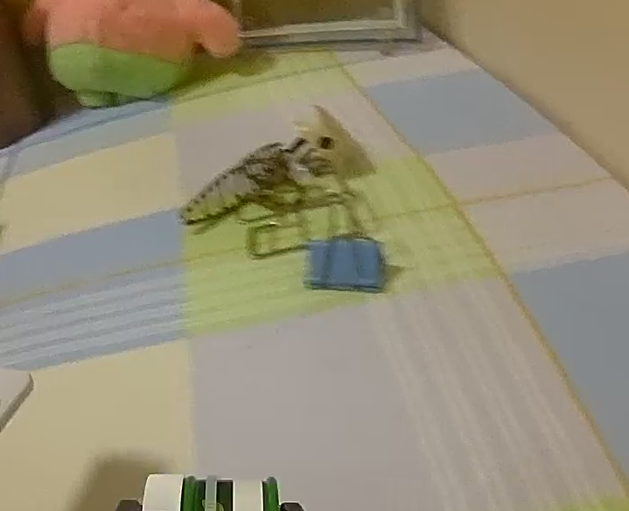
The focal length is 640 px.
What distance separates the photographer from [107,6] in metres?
0.580

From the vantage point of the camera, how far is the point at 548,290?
0.330 metres

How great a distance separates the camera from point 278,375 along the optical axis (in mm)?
308

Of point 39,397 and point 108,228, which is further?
point 108,228

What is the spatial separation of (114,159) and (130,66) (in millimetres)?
118

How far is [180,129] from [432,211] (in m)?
0.267

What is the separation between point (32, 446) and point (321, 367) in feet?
0.485

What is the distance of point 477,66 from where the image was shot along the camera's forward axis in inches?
23.15

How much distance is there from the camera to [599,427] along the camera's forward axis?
255 millimetres

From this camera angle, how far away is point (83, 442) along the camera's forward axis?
0.948 ft

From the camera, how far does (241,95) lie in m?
0.612

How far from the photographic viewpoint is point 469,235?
379 mm

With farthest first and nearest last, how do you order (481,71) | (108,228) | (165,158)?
1. (481,71)
2. (165,158)
3. (108,228)

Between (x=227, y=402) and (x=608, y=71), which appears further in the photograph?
(x=608, y=71)

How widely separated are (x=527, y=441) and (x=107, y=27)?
524 mm

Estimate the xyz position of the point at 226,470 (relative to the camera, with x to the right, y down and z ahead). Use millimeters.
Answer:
(-36, 91, 265)

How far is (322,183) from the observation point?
45.2 centimetres

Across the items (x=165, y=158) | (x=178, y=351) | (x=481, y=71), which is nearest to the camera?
(x=178, y=351)

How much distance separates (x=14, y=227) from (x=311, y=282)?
0.268 meters

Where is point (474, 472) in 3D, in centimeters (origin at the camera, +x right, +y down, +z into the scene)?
(6.6, 8.4, 24.8)

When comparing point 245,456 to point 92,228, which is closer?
point 245,456

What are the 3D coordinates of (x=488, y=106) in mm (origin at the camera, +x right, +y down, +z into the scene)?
(144, -124, 516)

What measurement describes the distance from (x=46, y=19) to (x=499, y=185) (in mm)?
491
